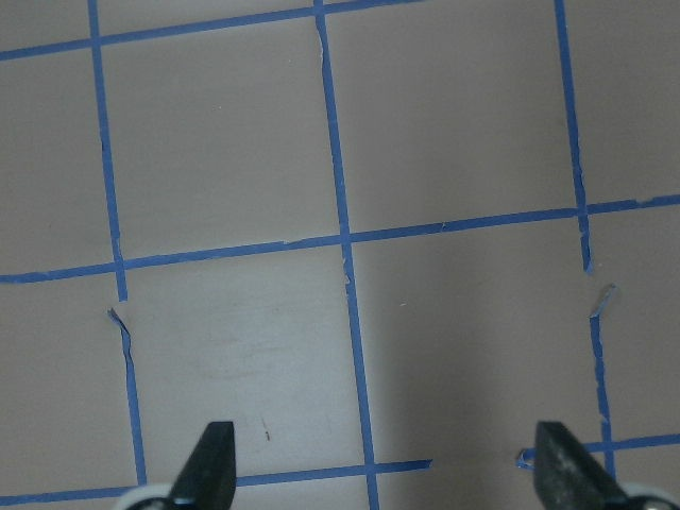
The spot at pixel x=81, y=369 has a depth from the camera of 0.519 meters.
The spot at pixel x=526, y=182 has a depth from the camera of 0.498 meters.
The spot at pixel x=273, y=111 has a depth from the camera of 0.509 meters.
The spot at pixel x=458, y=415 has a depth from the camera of 0.501 meters.
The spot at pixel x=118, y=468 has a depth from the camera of 0.518 meters.
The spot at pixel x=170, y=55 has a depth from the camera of 0.514 meters.
